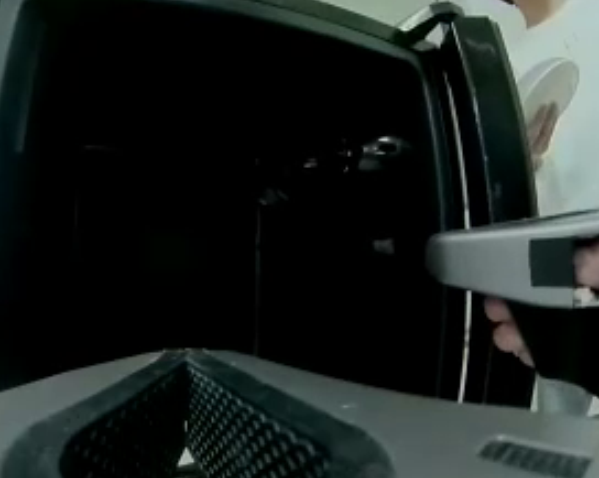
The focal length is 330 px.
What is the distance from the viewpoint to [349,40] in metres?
0.229

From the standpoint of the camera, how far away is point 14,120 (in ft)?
0.425

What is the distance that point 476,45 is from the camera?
0.250 meters

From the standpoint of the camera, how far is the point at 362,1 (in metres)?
1.502

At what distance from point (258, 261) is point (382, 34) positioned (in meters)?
0.352

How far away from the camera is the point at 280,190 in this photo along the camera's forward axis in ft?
1.255

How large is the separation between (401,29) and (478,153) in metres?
0.120

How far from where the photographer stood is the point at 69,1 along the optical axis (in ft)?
0.425

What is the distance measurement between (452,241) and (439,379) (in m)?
0.158

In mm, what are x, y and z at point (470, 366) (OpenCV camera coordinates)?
(136, 99, 262)

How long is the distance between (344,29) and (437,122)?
0.359 feet

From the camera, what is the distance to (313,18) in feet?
0.695

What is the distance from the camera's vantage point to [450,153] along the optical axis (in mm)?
278

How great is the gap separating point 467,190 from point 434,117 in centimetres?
6.4

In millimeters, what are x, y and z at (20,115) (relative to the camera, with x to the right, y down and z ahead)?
(-156, -70, 136)

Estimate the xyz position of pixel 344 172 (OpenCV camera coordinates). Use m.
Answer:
(0.042, -0.059, 0.307)

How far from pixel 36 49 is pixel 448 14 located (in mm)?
314

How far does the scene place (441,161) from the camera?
0.902 ft
